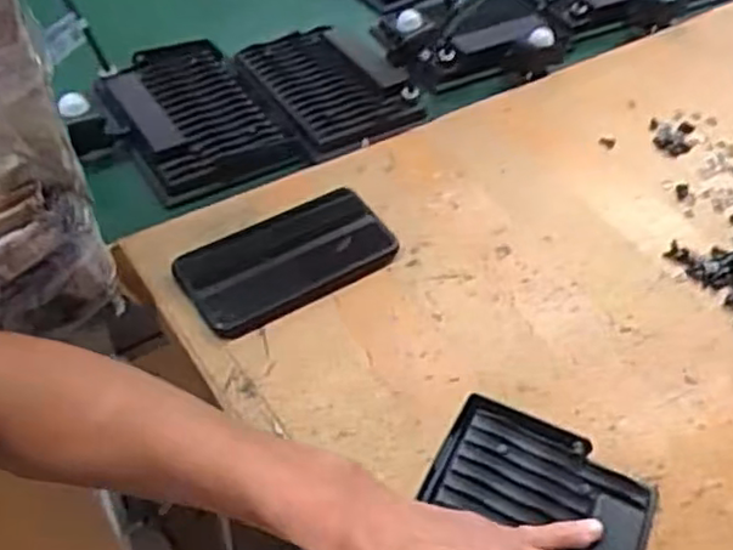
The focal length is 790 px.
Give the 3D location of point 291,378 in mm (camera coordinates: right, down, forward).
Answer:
(-51, 70, 536)

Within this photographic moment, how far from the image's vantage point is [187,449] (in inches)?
15.85

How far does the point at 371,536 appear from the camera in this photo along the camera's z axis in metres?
0.38

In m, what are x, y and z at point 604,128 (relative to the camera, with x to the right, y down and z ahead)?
(0.228, -0.141, 0.758)

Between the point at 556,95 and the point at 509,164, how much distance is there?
137 millimetres

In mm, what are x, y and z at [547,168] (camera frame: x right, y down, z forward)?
(163, -96, 714)

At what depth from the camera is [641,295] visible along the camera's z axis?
2.026ft

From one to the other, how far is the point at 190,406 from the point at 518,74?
0.55m

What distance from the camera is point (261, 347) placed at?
55.2 centimetres

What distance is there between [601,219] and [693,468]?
0.752ft

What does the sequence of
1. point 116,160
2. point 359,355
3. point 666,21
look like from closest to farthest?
point 359,355
point 116,160
point 666,21

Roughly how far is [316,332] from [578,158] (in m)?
0.31

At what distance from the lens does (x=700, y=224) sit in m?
0.68

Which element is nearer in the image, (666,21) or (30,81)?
(30,81)

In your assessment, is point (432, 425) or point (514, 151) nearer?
point (432, 425)

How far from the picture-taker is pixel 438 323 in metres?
0.58

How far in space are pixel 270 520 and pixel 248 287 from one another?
22.3cm

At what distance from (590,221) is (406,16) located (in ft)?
0.98

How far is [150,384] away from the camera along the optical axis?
1.413ft

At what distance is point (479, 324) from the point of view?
0.58 m

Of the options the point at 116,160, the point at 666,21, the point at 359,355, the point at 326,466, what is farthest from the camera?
the point at 666,21

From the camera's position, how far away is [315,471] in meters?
0.41
